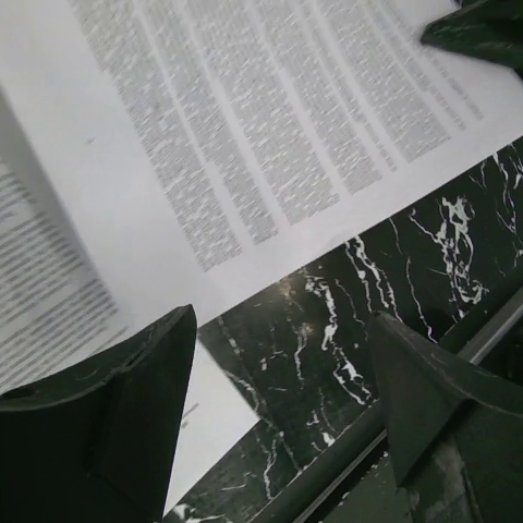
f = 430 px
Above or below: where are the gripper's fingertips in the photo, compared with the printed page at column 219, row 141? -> below
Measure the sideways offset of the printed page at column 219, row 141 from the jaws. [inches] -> 1.8 inches left
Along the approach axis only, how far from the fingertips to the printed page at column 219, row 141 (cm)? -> 15.8 centimeters
